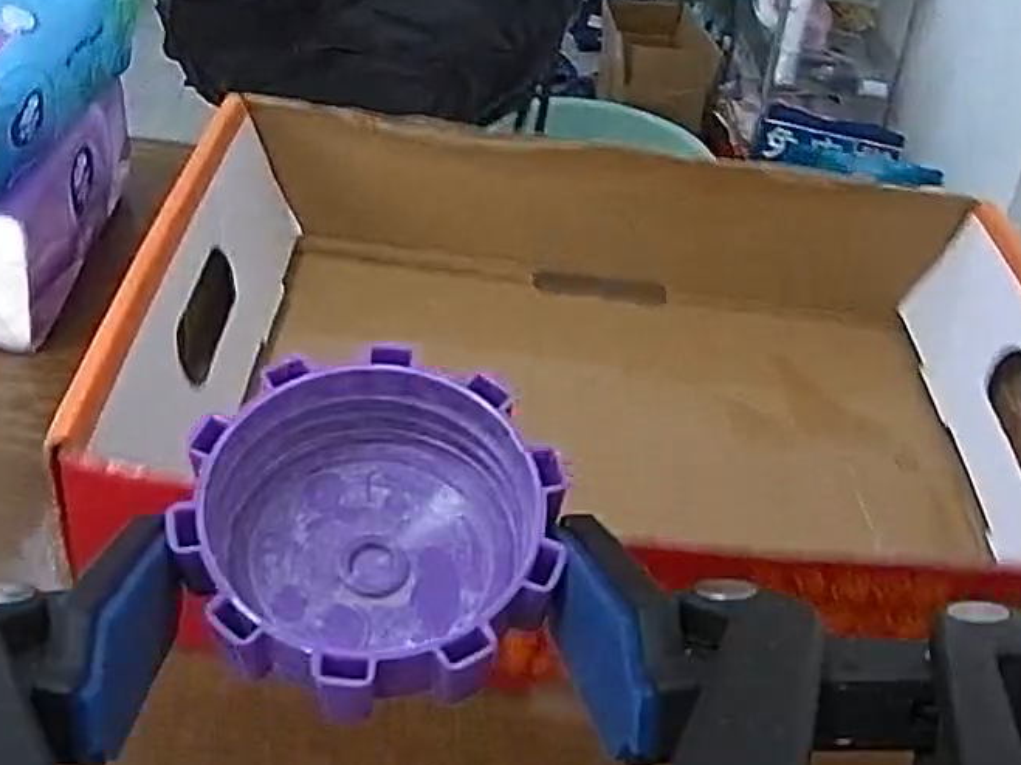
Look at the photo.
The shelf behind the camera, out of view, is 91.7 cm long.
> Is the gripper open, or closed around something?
Closed around something
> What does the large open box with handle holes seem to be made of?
It seems to be made of cardboard.
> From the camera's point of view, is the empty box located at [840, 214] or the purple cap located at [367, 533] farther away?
the empty box
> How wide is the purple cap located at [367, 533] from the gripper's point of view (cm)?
4.8 cm
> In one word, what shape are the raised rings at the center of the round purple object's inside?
Circular
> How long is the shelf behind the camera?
The shelf behind the camera is 91.7 cm long.
